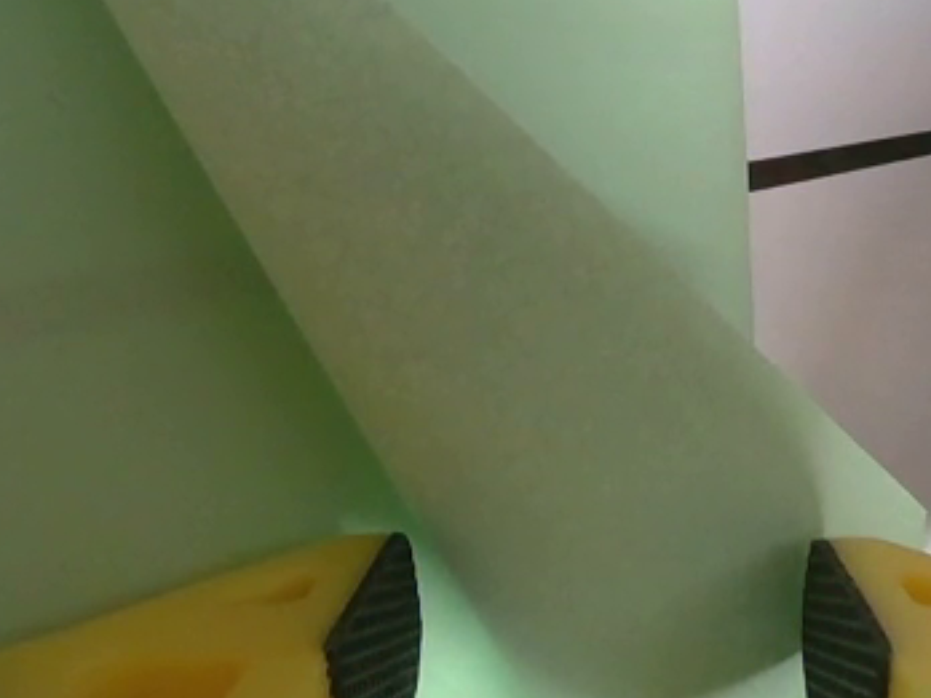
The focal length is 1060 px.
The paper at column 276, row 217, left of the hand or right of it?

Left.

